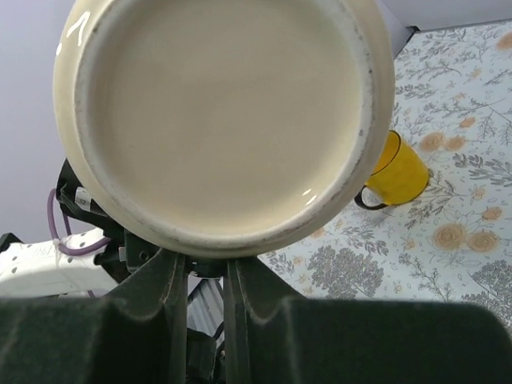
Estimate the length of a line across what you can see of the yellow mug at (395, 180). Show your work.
Actual size ~ 10.2 cm
Opposite edges: (382, 207), (412, 149)
Apparent size = sqrt((412 - 382)**2 + (207 - 149)**2) = 65 px
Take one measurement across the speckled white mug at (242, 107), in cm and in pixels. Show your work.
Actual size ~ 7.7 cm
Opposite edges: (55, 107), (391, 107)
Apparent size = 391 - 55 = 336 px
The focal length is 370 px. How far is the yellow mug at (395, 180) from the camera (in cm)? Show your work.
Depth = focal length * actual size / apparent size = 370 * 10.2 / 65 = 58.1 cm
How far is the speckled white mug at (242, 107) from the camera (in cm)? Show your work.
Depth = focal length * actual size / apparent size = 370 * 7.7 / 336 = 8.5 cm
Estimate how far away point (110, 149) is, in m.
0.09
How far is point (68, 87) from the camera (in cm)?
7.8
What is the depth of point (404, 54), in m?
0.78
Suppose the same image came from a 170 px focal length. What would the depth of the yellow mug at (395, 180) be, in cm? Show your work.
Depth = focal length * actual size / apparent size = 170 * 10.2 / 65 = 26.7 cm
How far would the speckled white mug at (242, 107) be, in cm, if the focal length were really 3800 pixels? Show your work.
Depth = focal length * actual size / apparent size = 3800 * 7.7 / 336 = 87.1 cm
